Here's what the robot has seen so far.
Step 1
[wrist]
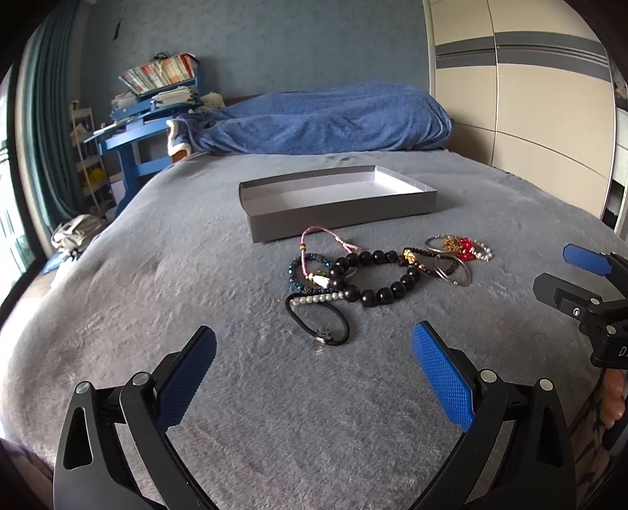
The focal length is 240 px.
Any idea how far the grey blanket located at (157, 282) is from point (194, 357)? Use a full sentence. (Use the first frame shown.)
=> Between the grey blanket located at (157, 282) and point (194, 357), the distance is 19.3 centimetres.
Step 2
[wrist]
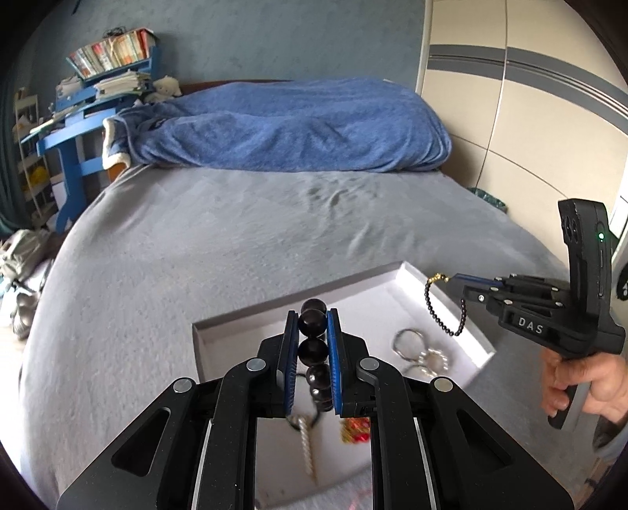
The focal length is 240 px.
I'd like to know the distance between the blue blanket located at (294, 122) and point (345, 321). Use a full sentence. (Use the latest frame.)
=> The direct distance between the blue blanket located at (294, 122) and point (345, 321) works out to 74.7 centimetres.
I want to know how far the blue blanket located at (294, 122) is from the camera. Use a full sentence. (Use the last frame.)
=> Measured from the camera, the blue blanket located at (294, 122) is 76.3 centimetres away.
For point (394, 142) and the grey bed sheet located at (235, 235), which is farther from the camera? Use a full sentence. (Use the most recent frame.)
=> Between the grey bed sheet located at (235, 235) and point (394, 142), the one that lies farther from the camera is point (394, 142).
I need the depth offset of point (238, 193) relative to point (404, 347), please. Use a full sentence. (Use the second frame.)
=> Behind point (404, 347), at a greater camera distance, sits point (238, 193), by 30.7 centimetres.
